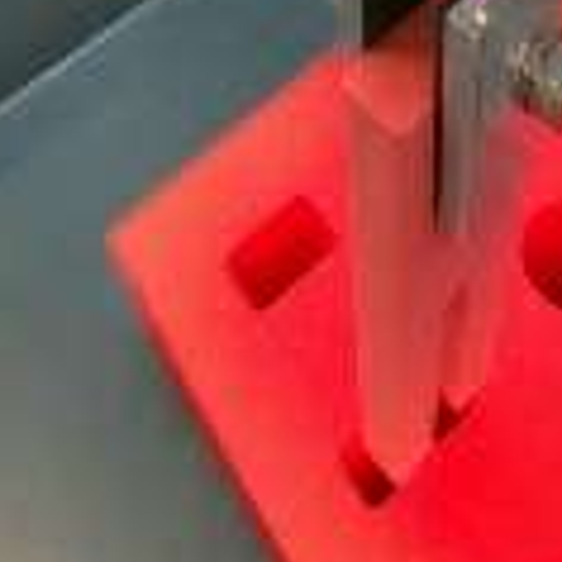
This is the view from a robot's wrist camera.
- closer: the point at (226, 364) or the point at (297, 269): point at (226, 364)
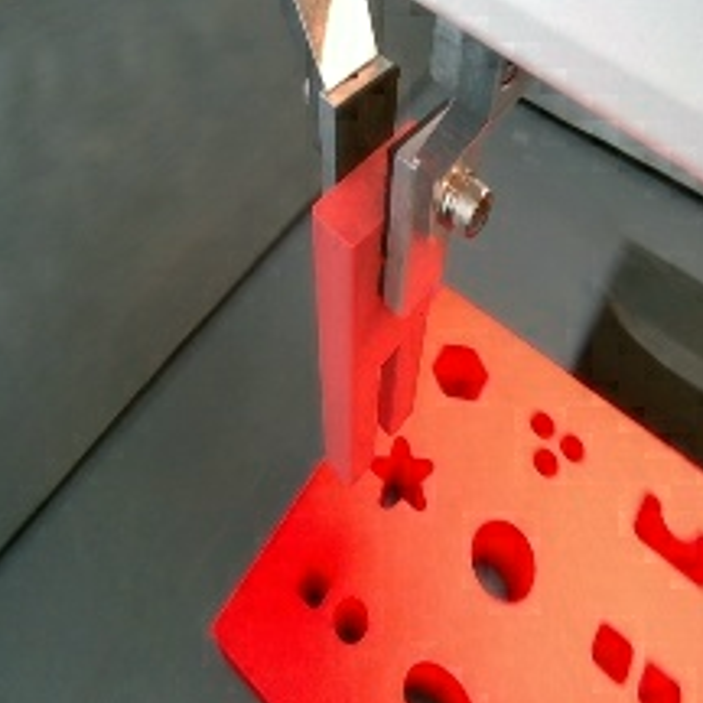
- closer: the point at (571, 187) or the point at (248, 118): point at (248, 118)
